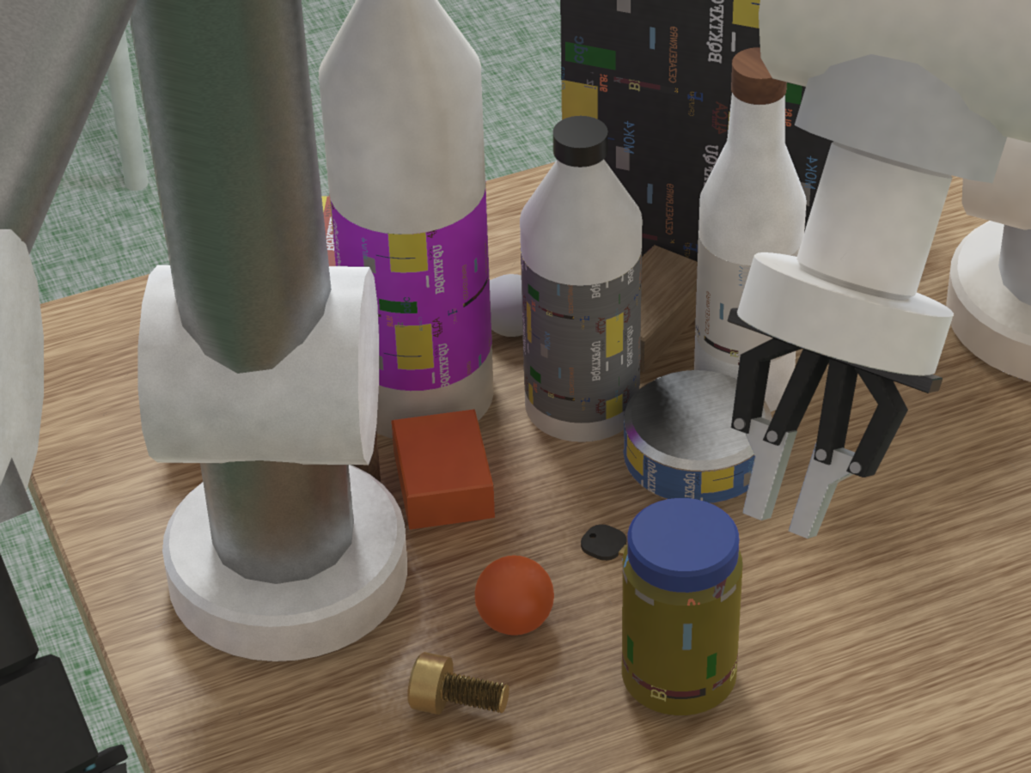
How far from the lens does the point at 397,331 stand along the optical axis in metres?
1.387

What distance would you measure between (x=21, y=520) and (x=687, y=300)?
3.956ft

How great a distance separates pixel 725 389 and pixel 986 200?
0.187m

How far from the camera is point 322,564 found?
4.307 ft

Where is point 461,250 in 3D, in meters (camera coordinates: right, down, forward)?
(-0.030, -0.076, 1.362)

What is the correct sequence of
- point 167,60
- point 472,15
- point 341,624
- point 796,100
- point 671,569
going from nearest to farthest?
point 167,60, point 671,569, point 341,624, point 796,100, point 472,15

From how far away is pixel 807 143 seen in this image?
1.444m

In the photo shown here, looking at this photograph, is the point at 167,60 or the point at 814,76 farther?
the point at 167,60

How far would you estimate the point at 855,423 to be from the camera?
4.743 feet

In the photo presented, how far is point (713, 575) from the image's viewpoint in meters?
1.211

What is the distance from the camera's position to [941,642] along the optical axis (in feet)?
4.311

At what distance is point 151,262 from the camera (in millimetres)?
2831

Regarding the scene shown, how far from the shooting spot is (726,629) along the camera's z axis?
4.075ft

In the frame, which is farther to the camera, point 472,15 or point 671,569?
point 472,15

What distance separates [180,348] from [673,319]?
38.3 centimetres

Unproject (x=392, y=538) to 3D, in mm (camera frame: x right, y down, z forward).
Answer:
(-67, 83, 1333)

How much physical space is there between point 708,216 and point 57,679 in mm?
593
